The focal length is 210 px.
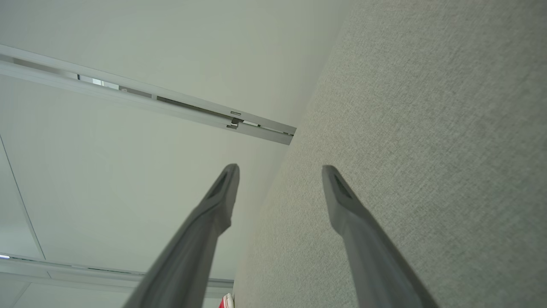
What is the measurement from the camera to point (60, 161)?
2.444 feet

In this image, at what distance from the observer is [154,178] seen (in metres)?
0.82

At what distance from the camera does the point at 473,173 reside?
0.12 m

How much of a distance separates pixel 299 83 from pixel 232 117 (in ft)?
0.83

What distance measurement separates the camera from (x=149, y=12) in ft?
1.82

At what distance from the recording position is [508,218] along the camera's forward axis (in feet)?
0.33

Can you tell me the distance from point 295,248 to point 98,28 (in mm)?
749

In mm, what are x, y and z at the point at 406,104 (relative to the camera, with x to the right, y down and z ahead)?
(112, -40, 176)

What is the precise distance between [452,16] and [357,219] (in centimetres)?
18.3

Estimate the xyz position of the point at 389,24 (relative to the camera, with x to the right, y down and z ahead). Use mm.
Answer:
(125, -137, 221)

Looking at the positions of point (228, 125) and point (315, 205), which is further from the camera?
point (228, 125)

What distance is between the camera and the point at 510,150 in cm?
10.6

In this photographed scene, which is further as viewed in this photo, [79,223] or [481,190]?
[79,223]

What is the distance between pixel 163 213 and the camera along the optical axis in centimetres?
91.4

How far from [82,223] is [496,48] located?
1.30 m

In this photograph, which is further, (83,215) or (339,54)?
(83,215)

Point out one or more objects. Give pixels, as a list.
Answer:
- garment (226,302)

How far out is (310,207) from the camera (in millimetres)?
282
